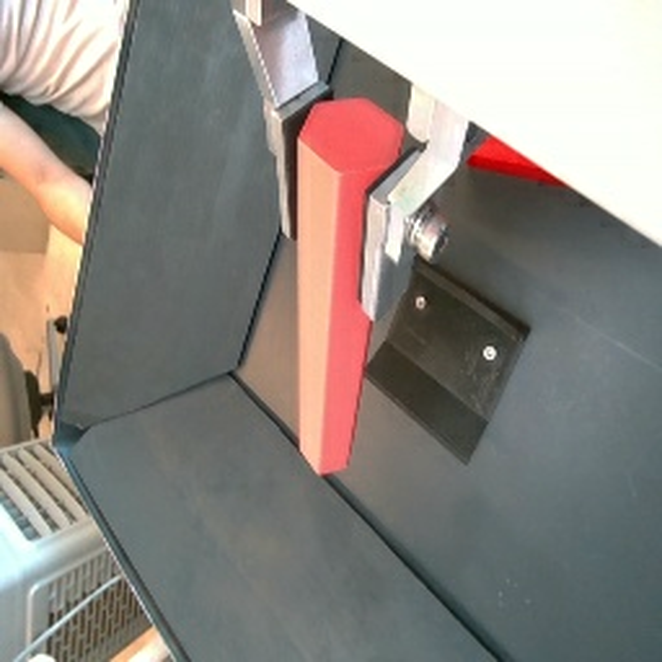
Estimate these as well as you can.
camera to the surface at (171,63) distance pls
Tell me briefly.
Approximately 43.0 centimetres.
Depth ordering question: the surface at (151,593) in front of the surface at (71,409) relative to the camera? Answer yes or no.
Yes.
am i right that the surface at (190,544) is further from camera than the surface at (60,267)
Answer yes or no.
No.
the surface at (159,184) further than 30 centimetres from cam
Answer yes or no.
Yes.
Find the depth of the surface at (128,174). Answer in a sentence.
The depth is 45.7 centimetres.
